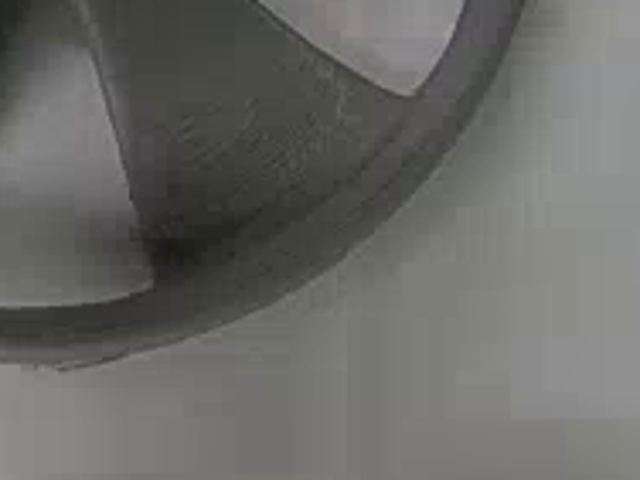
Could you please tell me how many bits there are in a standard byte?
Eight bits
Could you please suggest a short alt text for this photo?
Blurry close-up of a rounded, spoked rim
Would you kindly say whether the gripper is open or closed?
I can't tell, because no gripper fingers are clearly visible in the photo.
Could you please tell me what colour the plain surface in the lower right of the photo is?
Light gray
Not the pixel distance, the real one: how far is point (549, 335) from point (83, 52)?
~7 inches
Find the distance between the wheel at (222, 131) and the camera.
~9 inches
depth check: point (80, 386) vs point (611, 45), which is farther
point (611, 45)
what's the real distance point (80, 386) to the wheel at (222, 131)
~4 inches
